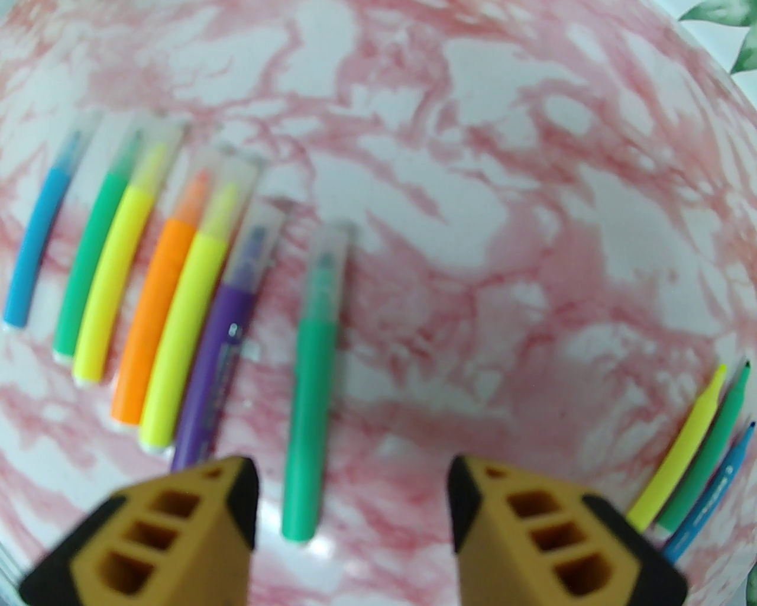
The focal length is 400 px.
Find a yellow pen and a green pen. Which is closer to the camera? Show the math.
Yellow pen: pixel (164, 135), depth ≈ 17.3 cm
Green pen: pixel (319, 325), depth ≈ 14.7 cm
Comparison: 14.7 < 17.3
Closer: green pen
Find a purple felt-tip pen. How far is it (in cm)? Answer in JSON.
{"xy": [229, 314], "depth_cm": 14.7}
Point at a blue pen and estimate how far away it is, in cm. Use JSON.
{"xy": [61, 173], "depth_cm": 16.6}
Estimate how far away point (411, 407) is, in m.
0.152
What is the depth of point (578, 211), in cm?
16.1
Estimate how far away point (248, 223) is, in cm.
15.6
